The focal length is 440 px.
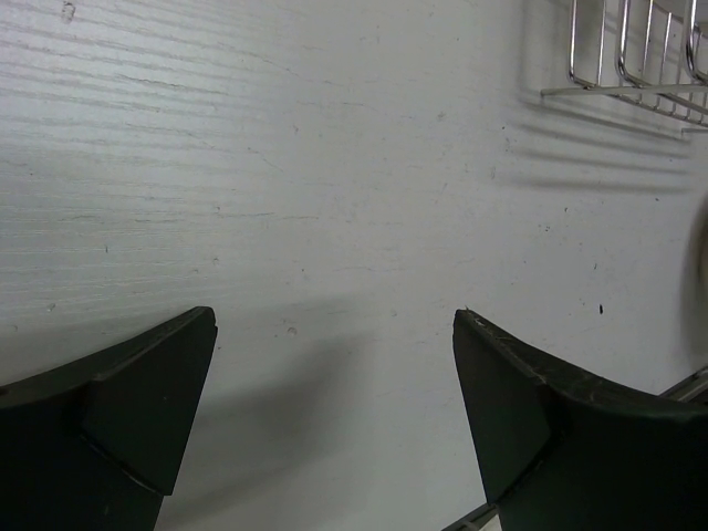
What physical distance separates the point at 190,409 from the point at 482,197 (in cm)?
17.4

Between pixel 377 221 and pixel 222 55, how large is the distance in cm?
8.7

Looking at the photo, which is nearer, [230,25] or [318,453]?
[230,25]

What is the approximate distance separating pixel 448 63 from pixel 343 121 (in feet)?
0.226

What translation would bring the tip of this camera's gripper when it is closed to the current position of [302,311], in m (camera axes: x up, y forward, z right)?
(0.000, 0.022, -0.012)

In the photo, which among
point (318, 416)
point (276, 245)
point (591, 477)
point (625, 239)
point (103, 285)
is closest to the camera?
point (591, 477)

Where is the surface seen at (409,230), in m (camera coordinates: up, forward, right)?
(0.018, 0.200, 0.030)

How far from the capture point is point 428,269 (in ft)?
0.691

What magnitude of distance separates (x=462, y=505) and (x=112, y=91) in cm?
26.7

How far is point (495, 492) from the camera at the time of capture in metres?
0.107

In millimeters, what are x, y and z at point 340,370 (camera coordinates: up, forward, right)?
(-43, 186, -2)

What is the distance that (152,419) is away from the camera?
0.345ft

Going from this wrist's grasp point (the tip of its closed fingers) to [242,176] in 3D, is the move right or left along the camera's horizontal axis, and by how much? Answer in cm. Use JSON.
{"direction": "left", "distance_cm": 3.0}

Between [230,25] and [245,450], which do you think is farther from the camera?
[245,450]

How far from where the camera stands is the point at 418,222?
0.203 metres

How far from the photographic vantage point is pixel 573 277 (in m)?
0.298

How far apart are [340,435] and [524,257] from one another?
152mm

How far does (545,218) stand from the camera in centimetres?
26.7

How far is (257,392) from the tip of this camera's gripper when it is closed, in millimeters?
43

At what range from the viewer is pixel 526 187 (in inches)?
9.87

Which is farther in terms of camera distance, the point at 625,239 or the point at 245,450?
the point at 625,239

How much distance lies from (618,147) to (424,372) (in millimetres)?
236

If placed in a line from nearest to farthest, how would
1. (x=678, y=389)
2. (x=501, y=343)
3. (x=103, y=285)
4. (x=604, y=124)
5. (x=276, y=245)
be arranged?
(x=501, y=343) < (x=103, y=285) < (x=276, y=245) < (x=604, y=124) < (x=678, y=389)

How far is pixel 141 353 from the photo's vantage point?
10.1 centimetres

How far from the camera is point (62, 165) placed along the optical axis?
0.392ft

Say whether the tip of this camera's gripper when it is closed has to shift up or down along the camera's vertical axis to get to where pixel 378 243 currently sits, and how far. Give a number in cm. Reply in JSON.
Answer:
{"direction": "up", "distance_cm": 2.8}

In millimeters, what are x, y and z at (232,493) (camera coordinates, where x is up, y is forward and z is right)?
(-85, 163, -43)
